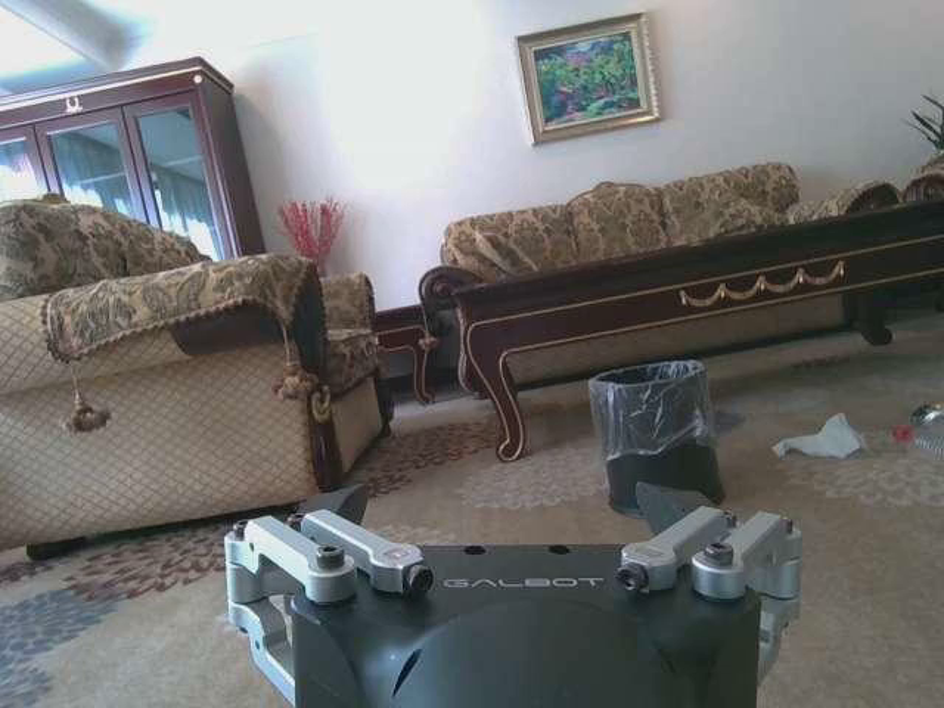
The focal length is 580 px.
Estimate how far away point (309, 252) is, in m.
3.46
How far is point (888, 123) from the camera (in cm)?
352.9
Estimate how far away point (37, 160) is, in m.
3.27
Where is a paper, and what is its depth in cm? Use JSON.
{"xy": [837, 441], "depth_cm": 123.6}
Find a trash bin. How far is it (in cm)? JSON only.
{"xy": [654, 416], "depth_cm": 106.6}
